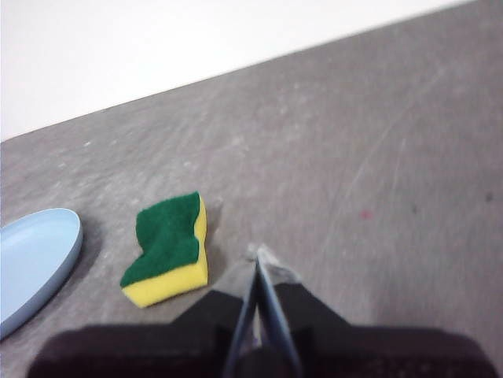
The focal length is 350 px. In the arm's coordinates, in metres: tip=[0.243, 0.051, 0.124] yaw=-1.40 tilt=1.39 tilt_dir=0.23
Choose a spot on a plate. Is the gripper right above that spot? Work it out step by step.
Plate: at (41, 243)
Where the gripper would land: below the image
Error right in the image ≈ -0.308 m
Error up in the image ≈ 0.233 m
Image right, in the arm's axes = (cos(yaw), sin(yaw)) = (cos(-1.40), sin(-1.40)) = (0.170, -0.985)
Image up, in the arm's axes = (-sin(yaw), cos(yaw)) = (0.985, 0.170)
Move = error right * image right + error up * image up = -0.308 * (0.170, -0.985) + 0.233 * (0.985, 0.170) = (0.177, 0.343) m
Target = tip + move = (0.243, 0.051) + (0.177, 0.343) = (0.420, 0.394) m
Distance to move = sqrt(0.177^2 + 0.343^2) = 0.386 m
Lined up (within 0.02 m)? 0.386 >= 0.02, so no
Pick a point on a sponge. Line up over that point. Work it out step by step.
Sponge: at (171, 267)
Where the gripper would land: below the image
Error right in the image ≈ -0.095 m
Error up in the image ≈ 0.104 m
Image right, in the arm's axes = (cos(yaw), sin(yaw)) = (cos(-1.40), sin(-1.40)) = (0.170, -0.985)
Image up, in the arm's axes = (-sin(yaw), cos(yaw)) = (0.985, 0.170)
Move = error right * image right + error up * image up = -0.095 * (0.170, -0.985) + 0.104 * (0.985, 0.170) = (0.086, 0.111) m
Target = tip + move = (0.243, 0.051) + (0.086, 0.111) = (0.329, 0.162) m
Distance to move = sqrt(0.086^2 + 0.111^2) = 0.140 m
Lined up before the move (within 0.02 m)? 0.140 >= 0.02, so no
